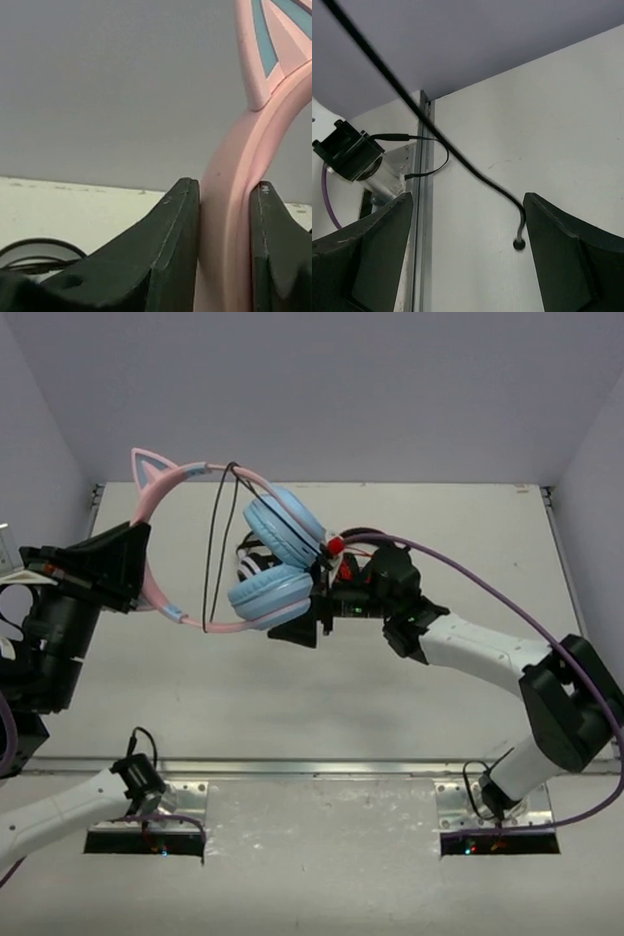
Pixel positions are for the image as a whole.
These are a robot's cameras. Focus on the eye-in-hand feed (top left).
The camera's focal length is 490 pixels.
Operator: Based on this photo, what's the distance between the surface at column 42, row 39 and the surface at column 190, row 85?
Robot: About 246 millimetres
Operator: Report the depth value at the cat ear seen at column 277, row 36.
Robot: About 147 millimetres
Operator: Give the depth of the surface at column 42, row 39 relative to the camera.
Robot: About 717 millimetres
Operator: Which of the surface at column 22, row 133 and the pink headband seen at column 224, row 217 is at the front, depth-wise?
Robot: The pink headband seen at column 224, row 217
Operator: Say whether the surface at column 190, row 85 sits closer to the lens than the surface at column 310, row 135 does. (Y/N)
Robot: Y
